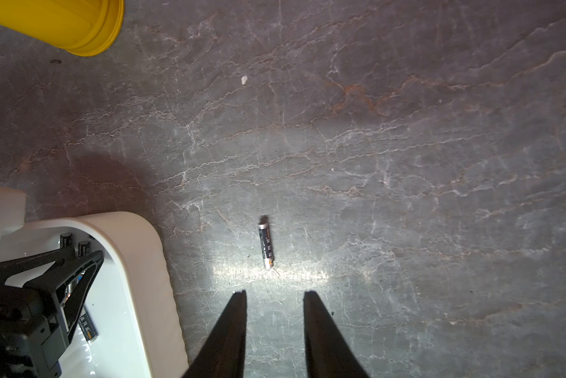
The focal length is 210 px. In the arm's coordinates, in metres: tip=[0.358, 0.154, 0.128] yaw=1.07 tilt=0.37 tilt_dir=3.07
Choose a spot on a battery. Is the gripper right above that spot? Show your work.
Battery: pixel (263, 226)
Going straight down, the gripper lands at: (291, 222)
Error right in the picture ≈ -0.026 m
Error up in the picture ≈ -0.002 m
Picture right, in the arm's axes = (cos(yaw), sin(yaw)) = (cos(1.07), sin(1.07)) = (0.480, 0.877)
Picture up, in the arm's axes = (-sin(yaw), cos(yaw)) = (-0.877, 0.480)
Move = error right × picture right + error up × picture up = -0.026 × (0.480, 0.877) + (-0.002) × (-0.877, 0.480) = (-0.011, -0.024) m
Goal = tip + move = (0.358, 0.154) + (-0.011, -0.024) = (0.347, 0.130) m
Length of the move = √((-0.011)² + (-0.024)²) = 0.026 m
Lined up (within 0.02 m)? 0.026 ≥ 0.02, so no
